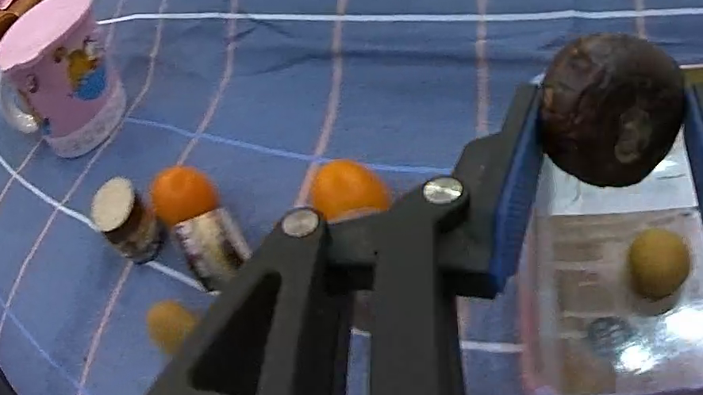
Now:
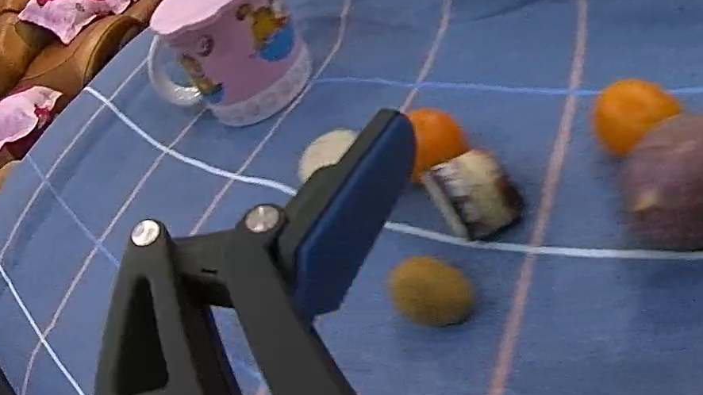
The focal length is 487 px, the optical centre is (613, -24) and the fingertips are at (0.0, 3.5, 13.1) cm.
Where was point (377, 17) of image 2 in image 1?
[176, 62]
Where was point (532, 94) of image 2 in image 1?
[283, 157]
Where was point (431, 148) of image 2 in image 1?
[183, 205]
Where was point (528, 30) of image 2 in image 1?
[291, 91]
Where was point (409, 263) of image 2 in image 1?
[164, 305]
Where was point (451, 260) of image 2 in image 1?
[191, 308]
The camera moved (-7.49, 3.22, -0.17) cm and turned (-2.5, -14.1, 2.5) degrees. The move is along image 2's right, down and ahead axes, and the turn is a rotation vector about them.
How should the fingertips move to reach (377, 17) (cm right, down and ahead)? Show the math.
Same point in image 1: (176, 62)
Lens distortion: too large to triangulate
Depth ≈ 30.9 cm
Right of the camera ≈ -16.4 cm
Down from the camera ≈ 2.9 cm
Offset = (right, down, depth) − fingertips = (-16.4, 2.9, 30.9) − (0.0, 3.5, 13.1) = (-16.4, -0.6, 17.8) cm
Between the fingers? no
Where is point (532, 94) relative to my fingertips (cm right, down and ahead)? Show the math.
Same point in image 1: (283, 157)
Lens distortion: too large to triangulate
Depth ≈ 24.6 cm
Right of the camera ≈ -4.3 cm
Down from the camera ≈ 6.2 cm
Offset = (right, down, depth) − fingertips = (-4.3, 6.2, 24.6) − (0.0, 3.5, 13.1) = (-4.3, 2.7, 11.5) cm
Between the fingers? no
